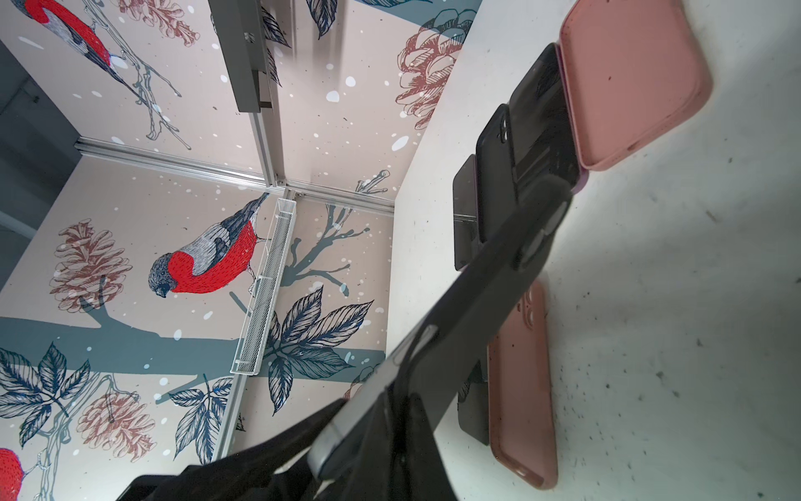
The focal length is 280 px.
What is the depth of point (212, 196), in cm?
88.1
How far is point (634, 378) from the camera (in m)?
0.162
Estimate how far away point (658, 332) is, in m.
0.154
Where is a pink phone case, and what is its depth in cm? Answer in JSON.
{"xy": [635, 72], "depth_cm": 18.6}
